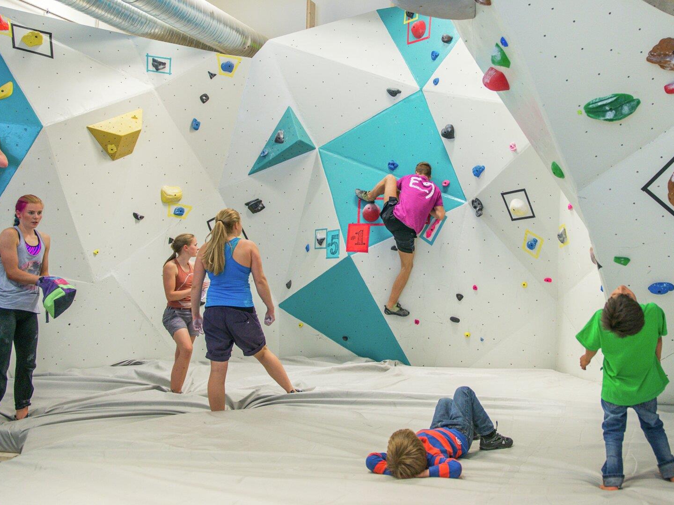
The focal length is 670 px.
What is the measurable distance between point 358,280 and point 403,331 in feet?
2.07

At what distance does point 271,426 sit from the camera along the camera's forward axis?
358 cm

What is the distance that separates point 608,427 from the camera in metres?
2.70

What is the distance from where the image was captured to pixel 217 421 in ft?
12.1

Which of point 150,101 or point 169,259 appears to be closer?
point 169,259

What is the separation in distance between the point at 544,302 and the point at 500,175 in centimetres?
114

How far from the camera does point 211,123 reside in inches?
251

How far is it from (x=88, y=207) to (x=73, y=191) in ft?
0.60

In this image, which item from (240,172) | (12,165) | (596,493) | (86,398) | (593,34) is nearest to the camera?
(596,493)

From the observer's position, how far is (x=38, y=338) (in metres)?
5.38

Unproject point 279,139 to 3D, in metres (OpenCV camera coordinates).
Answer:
(-0.54, -1.06, 6.31)

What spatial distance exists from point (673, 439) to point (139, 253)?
4.52 metres

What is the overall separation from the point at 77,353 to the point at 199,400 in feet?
6.13

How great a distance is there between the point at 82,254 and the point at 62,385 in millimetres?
1221

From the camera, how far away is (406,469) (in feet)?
8.37

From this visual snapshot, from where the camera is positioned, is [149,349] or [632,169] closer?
[632,169]

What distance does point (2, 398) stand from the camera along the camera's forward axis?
4.24m

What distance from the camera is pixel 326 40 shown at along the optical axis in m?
6.38

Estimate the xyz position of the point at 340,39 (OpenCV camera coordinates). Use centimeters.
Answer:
(4, -202, 635)

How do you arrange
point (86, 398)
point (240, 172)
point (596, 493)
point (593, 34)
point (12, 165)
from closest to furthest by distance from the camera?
point (596, 493) → point (593, 34) → point (86, 398) → point (12, 165) → point (240, 172)

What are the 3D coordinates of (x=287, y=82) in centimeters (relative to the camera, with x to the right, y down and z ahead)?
(-47, -161, 637)

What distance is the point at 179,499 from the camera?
7.70 ft
